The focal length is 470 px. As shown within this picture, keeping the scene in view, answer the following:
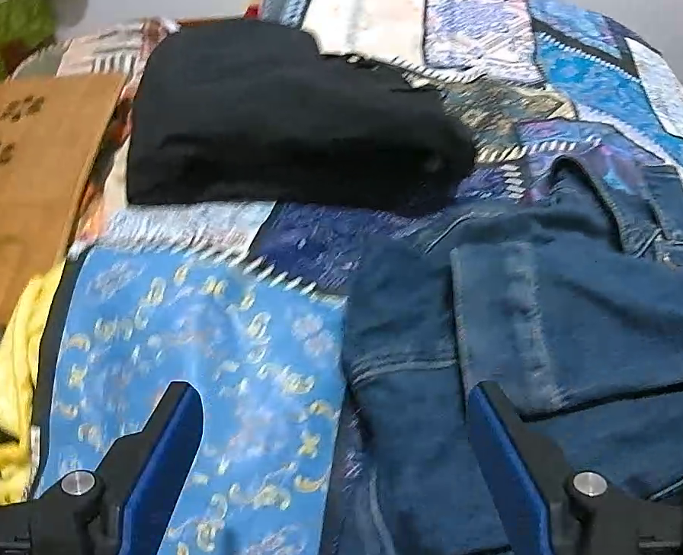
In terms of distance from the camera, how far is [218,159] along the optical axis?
332 millimetres

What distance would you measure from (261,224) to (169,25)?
719 millimetres

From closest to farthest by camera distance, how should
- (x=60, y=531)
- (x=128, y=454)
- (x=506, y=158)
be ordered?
(x=60, y=531), (x=128, y=454), (x=506, y=158)

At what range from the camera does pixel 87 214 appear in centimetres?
45.3

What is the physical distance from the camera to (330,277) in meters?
0.31

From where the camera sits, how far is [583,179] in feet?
1.05

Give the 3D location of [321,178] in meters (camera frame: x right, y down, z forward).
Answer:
(-0.015, -0.075, 0.351)

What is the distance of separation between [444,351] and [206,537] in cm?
16.3

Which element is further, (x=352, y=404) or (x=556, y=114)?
(x=556, y=114)

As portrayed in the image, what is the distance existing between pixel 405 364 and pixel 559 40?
25.17 inches

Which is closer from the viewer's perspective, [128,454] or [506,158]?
[128,454]

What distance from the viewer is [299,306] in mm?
293

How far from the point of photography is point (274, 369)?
0.27 m

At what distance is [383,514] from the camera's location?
0.19 m

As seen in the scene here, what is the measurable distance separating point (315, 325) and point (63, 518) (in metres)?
0.23

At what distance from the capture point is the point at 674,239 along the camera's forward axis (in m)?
0.31

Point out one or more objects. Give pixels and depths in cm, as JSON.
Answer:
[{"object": "folded black garment", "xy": [287, 123], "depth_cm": 32.3}, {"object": "yellow cloth", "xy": [14, 374], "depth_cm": 25.6}, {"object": "blue patterned bedspread", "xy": [195, 358], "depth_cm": 25.3}]

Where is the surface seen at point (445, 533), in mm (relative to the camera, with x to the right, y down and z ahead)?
(46, 114, 183)
